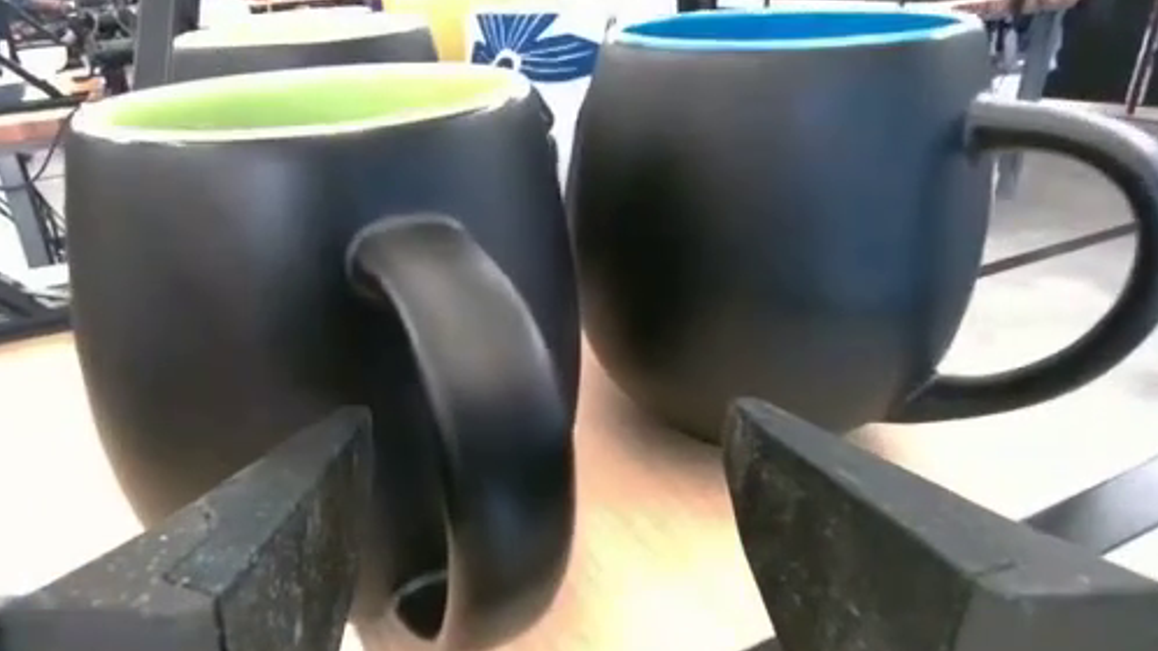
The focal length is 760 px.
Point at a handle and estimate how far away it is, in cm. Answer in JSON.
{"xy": [424, 270], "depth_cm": 9.8}
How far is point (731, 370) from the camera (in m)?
0.174
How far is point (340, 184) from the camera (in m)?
0.105
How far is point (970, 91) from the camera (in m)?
0.155
